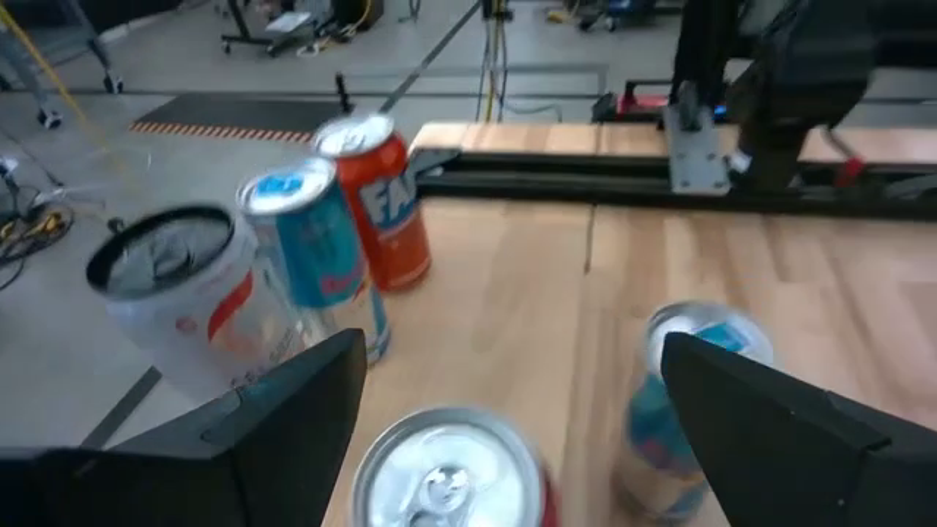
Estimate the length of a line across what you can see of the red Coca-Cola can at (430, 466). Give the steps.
Physical span ~ 5.4 cm
Edges: (360, 466), (543, 466)
Apparent span = 543 - 360 = 183 px
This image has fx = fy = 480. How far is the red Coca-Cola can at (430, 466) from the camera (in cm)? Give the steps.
Depth = focal length * physical span / apparent span = 480 * 5.4 / 183 = 14.2 cm
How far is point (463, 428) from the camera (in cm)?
14.7
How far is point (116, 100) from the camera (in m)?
3.29
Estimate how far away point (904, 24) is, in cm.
58.7
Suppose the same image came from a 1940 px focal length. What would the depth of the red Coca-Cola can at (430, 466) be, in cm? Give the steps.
Depth = focal length * physical span / apparent span = 1940 * 5.4 / 183 = 57.2 cm
